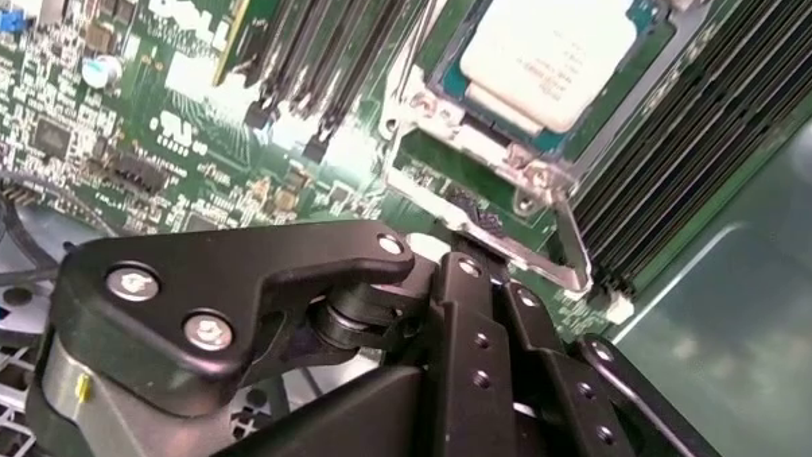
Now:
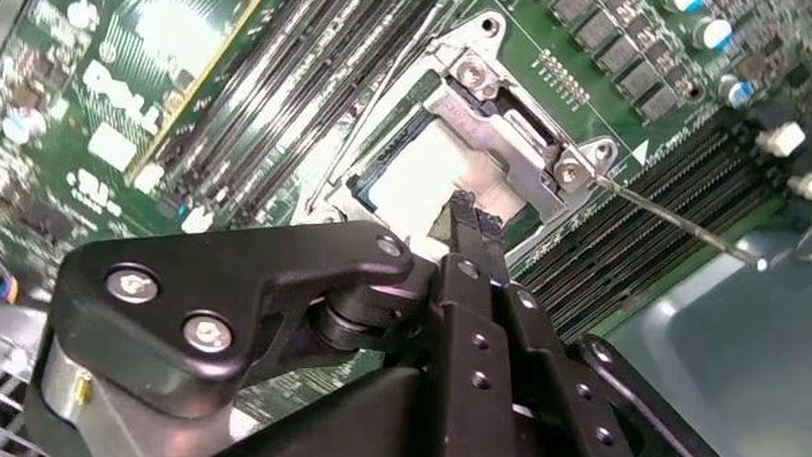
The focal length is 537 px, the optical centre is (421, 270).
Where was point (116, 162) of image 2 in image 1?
[195, 94]
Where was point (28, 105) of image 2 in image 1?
[102, 48]
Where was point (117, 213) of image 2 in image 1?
[203, 152]
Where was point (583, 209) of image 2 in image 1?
[701, 32]
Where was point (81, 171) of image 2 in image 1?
[163, 114]
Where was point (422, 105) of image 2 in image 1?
out of view
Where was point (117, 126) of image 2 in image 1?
[189, 51]
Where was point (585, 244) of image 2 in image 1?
[710, 71]
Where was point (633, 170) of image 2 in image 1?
out of view
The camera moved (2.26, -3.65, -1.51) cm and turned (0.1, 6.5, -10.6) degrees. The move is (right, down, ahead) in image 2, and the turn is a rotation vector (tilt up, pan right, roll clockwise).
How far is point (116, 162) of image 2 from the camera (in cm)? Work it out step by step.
Same point in image 1: (195, 94)
Lens distortion: small
Corrected for the turn = (195, 94) rotated by (-0.1, -6.5, 10.6) degrees = (159, 39)
Shift in y = 39 - 162 = -123 px
Pixels from centre = 39 - 270 = -231 px
Depth = (focal length * move down - pixels from centre * move ahead) / shift = (537 * (-3.65) - (-231) * (-1.51)) / (-123) = (-1960.05 - 348.81) / (-123) = -2308.86 / (-123) = 18.8 cm
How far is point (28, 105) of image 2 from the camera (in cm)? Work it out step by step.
Same point in image 1: (102, 48)
Lens distortion: small
Corrected for the turn = (102, 48) rotated by (-0.1, -6.5, 10.6) degrees = (65, -32)
Shift in y = -32 - 105 = -137 px
Pixels from centre = -32 - 270 = -302 px
Depth = (focal length * move down - pixels from centre * move ahead) / shift = (537 * (-3.65) - (-302) * (-1.51)) / (-137) = (-1960.05 - 456.02) / (-137) = -2416.07 / (-137) = 17.6 cm
